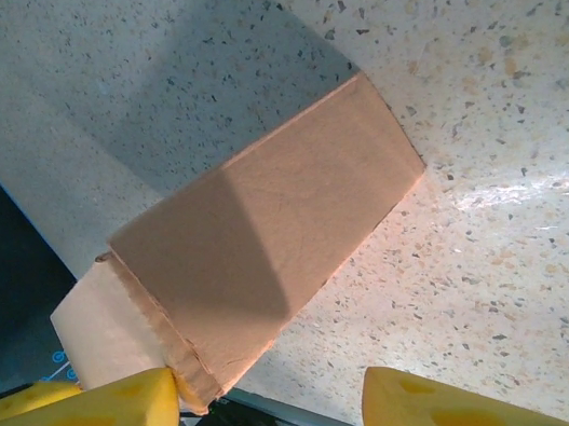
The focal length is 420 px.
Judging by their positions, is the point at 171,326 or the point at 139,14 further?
the point at 139,14

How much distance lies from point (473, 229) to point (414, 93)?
2.01 inches

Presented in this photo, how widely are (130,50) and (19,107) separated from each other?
0.712 feet

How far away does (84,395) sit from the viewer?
0.243 feet

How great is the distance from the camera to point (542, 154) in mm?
121

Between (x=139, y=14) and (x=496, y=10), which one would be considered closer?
(x=496, y=10)

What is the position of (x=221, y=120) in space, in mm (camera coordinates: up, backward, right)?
(43, -200, -30)

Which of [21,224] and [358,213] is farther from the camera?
[21,224]

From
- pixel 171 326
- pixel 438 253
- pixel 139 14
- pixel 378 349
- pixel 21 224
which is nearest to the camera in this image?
pixel 171 326

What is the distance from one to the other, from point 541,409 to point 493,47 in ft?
0.483

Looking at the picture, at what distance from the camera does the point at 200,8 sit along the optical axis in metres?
0.169

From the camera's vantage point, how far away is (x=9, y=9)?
27.3 cm

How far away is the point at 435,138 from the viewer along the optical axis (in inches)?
5.44

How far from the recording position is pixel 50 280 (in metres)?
0.675

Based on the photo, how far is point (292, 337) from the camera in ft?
0.919

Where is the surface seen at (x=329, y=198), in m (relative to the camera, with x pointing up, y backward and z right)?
(0.004, -0.117, 0.012)

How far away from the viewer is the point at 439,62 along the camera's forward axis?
0.407 feet

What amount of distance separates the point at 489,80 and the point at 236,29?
9.3cm

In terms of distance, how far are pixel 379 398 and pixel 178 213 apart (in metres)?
0.056

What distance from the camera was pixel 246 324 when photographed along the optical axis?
3.70 inches

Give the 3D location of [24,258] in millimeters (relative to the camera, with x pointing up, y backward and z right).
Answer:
(-73, -658, -421)

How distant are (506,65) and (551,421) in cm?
8.7

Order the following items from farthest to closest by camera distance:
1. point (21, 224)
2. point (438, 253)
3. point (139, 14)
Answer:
point (21, 224), point (139, 14), point (438, 253)
